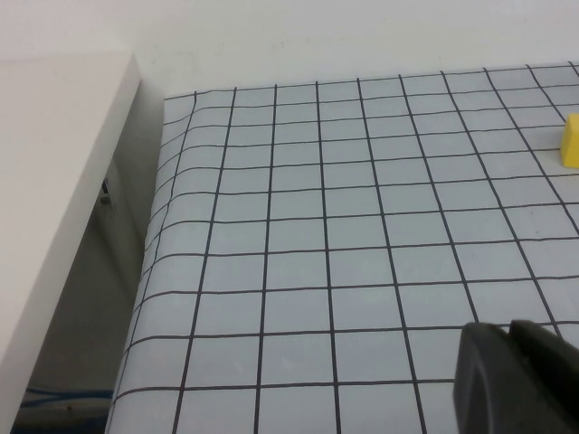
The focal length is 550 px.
need distance the counter near (345, 226) to point (552, 358)
Give it in metres. Answer: 0.397
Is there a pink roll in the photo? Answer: No, there is no pink roll in view.
Which of these two is further from the camera: point (392, 265), point (410, 158)? Answer: point (410, 158)
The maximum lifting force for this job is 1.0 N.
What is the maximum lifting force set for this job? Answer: 1.0 N
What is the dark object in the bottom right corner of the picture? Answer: It is part of the gripper.
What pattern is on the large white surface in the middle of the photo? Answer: A grid of thin black lines
